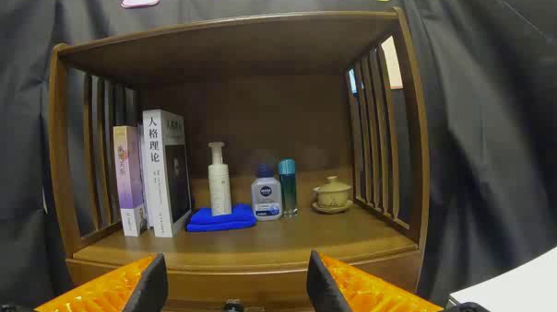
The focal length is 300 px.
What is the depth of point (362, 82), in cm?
58.9
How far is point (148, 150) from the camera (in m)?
0.524
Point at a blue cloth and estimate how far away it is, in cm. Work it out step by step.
Pixel: (205, 222)
Opposite edges: (188, 221), (253, 215)
Apparent size = sqrt((253 - 188)**2 + (221 - 215)**2) = 65 px
Actual size ~ 12.5 cm
Distance = focal length * actual size / apparent size = 300 * 12.5 / 65 = 57.7 cm
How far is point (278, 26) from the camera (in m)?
0.426
